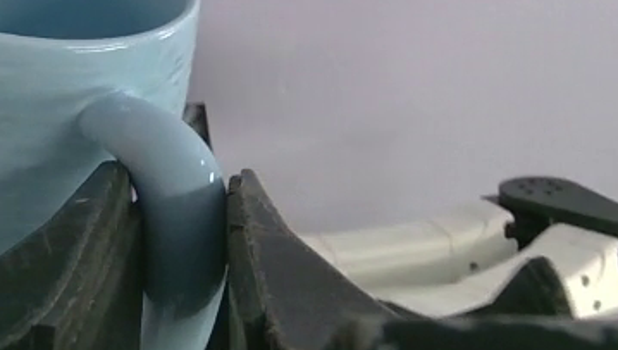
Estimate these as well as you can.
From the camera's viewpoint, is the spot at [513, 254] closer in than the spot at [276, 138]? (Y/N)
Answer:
Y.
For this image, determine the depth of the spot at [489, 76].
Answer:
83.0 centimeters.
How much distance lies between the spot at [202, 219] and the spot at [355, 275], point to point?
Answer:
44.2 centimeters.
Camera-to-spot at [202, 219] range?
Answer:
12.9 centimeters.
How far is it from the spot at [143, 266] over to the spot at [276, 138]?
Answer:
74.8 centimeters.
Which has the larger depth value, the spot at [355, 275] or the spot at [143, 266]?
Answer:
The spot at [355, 275].
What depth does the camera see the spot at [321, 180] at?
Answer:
88.6 centimeters.
